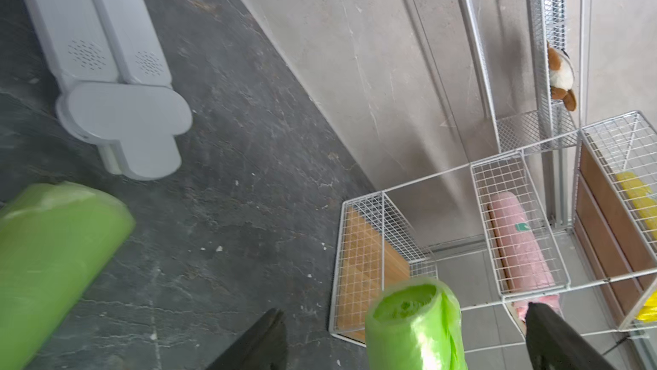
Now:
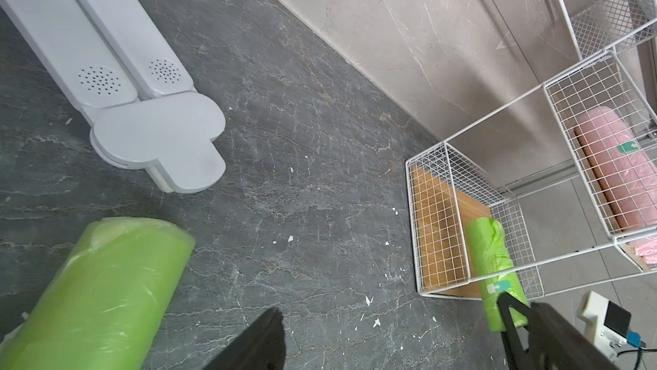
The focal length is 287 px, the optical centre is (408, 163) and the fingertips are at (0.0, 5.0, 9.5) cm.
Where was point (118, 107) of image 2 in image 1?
[96, 83]
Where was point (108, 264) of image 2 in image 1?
[52, 226]
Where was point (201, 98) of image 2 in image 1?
[174, 96]
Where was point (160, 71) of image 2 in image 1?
[144, 62]
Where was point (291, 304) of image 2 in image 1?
[204, 316]
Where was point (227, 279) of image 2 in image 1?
[145, 274]
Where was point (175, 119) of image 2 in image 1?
[145, 108]
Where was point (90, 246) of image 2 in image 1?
[39, 205]
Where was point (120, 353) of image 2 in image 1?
[34, 321]
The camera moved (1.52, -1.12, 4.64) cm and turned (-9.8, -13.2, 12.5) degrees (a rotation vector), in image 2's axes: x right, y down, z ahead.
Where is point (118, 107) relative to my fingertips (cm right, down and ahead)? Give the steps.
Same point in image 1: (96, 83)
Lens distortion: small
With the camera's turn undone = (96, 83) rotated by (9.8, 13.2, -12.5) degrees = (192, 103)
Shift in x = 192 - 118 = 74 px
Pixels from centre = 192 - 408 = -216 px
Depth = (focal length * move right - pixels from centre * move ahead) / shift = (287 * 1.52 - (-216) * 4.64) / 74 = (436.24 - (-1002.24)) / 74 = 1438.48 / 74 = 19.4 cm
Right of the camera ~ -19.7 cm
Down from the camera ~ -3.6 cm
From the fingertips = (right, down, depth) - fingertips = (-19.7, -3.6, 19.4) - (0.0, 5.0, 9.5) = (-19.7, -8.6, 9.9) cm
If I closed now, would that point be between the fingertips? no
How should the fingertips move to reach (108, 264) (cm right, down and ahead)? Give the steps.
Same point in image 1: (52, 226)
Lens distortion: small
With the camera's turn undone = (52, 226) rotated by (9.8, 13.2, -12.5) degrees = (204, 221)
Shift in x = 204 - 108 = 96 px
Pixels from centre = 204 - 408 = -204 px
Depth = (focal length * move right - pixels from centre * move ahead) / shift = (287 * 1.52 - (-204) * 4.64) / 96 = (436.24 - (-946.56)) / 96 = 1382.8 / 96 = 14.4 cm
Right of the camera ~ -15.1 cm
Down from the camera ~ 4.8 cm
From the fingertips = (right, down, depth) - fingertips = (-15.1, 4.8, 14.4) - (0.0, 5.0, 9.5) = (-15.1, -0.2, 4.9) cm
If I closed now, would that point be between the fingertips? no
